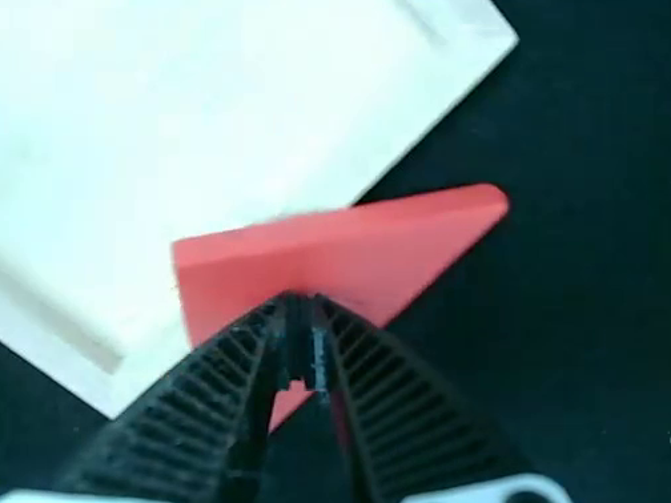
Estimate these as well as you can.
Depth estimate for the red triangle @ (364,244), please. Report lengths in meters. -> 0.127 m
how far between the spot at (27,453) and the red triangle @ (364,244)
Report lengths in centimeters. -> 10.1 cm
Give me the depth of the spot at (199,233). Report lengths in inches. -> 5.2 in
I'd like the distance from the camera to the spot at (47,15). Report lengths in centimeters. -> 11.4 cm
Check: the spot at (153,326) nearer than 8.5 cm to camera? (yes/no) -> No
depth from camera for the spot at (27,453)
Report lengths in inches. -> 6.0 in
